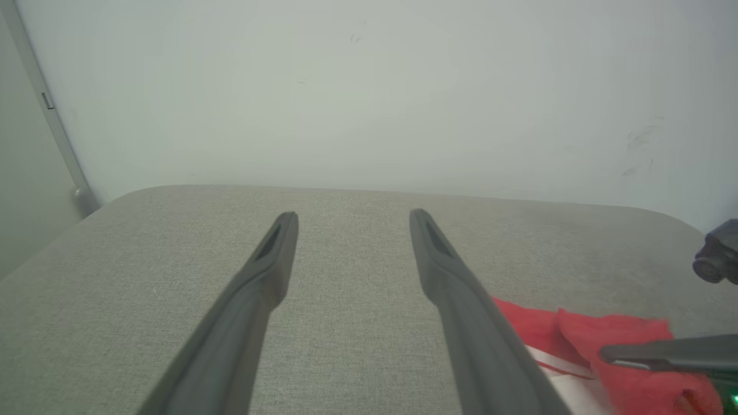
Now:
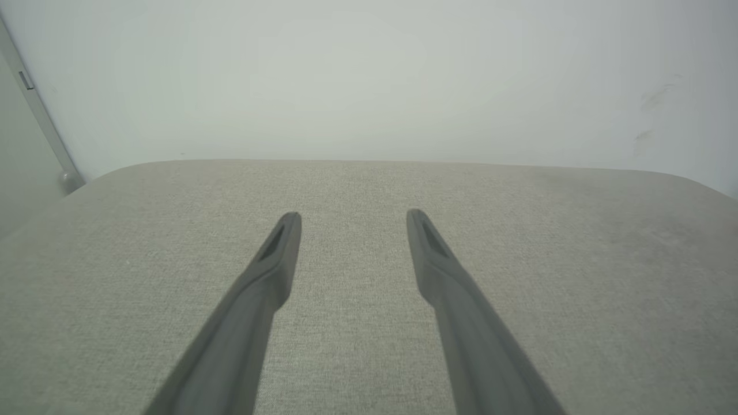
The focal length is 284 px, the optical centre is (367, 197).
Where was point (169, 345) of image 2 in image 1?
hidden
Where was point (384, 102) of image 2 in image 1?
[387, 135]
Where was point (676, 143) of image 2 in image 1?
[662, 178]
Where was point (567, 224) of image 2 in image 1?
[552, 262]
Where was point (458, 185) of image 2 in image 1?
[454, 220]
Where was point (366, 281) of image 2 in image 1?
[371, 315]
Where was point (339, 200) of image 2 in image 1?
[345, 234]
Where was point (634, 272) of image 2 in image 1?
[610, 311]
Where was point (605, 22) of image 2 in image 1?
[593, 68]
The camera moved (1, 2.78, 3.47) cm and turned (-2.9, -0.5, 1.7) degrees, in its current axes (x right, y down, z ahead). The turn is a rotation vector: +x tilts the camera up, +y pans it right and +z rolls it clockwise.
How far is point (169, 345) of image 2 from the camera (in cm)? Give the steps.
In image 1: hidden, so can't triangulate
Depth ≈ 19.5 cm
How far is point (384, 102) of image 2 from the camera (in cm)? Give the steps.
In image 1: (387, 135)
Lens distortion: small
With the camera's turn undone = (387, 135) rotated by (2.9, 0.5, -1.7) degrees = (388, 119)
Disparity in y = 119 - 102 = 17 px
Pixels from centre = 119 - 197 = -78 px
Depth = (focal length · move down - pixels from centre · move ahead) / disparity = (284 · 2.78 - (-78) · 3.47) / 17 = (789.52 - (-270.66)) / 17 = 1060.18 / 17 = 62.4 cm
